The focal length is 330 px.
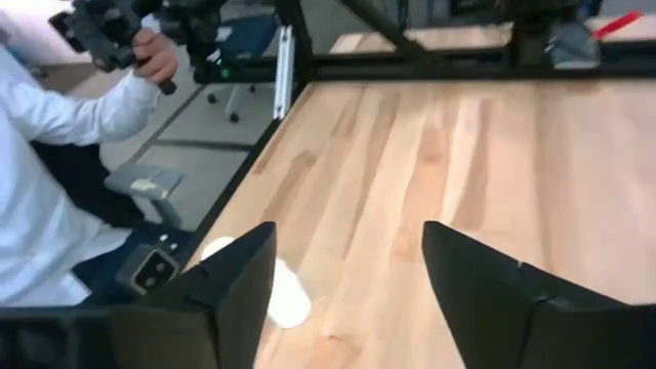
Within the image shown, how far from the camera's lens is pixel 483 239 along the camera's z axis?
339 mm

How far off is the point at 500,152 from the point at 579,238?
134mm

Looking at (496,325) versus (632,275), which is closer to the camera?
(496,325)

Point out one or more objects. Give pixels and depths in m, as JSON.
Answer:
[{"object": "white sleeve", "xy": [62, 114], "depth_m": 0.695}]

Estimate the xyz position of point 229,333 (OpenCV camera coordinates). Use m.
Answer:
(-0.020, 0.031, 0.068)

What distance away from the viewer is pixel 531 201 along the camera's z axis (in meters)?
0.356

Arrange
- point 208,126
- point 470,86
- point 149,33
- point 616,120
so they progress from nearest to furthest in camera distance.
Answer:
point 616,120 < point 470,86 < point 149,33 < point 208,126

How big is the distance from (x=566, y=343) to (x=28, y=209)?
886 mm

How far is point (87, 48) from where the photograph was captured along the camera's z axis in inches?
21.73

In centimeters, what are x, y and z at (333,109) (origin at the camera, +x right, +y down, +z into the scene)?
(1.2, -12.1, 55.8)

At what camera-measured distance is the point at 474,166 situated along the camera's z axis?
0.407 meters

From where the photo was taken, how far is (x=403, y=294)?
31.9cm

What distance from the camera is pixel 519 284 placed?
0.209ft

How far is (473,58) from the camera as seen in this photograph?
53.2 cm

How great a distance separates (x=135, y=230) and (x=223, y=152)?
3.822 ft

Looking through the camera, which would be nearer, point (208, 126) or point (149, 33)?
point (149, 33)

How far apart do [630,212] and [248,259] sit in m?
0.399

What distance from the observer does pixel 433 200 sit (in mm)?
387
